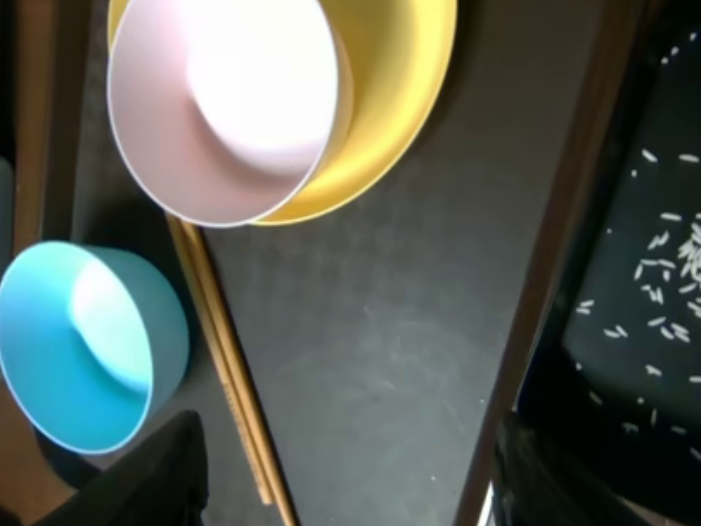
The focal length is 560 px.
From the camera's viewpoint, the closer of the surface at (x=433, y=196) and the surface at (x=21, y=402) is the surface at (x=433, y=196).
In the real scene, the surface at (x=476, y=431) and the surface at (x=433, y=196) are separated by 114 mm, point to point.
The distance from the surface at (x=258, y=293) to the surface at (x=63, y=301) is 139 mm.
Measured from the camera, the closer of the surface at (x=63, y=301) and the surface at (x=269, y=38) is the surface at (x=269, y=38).
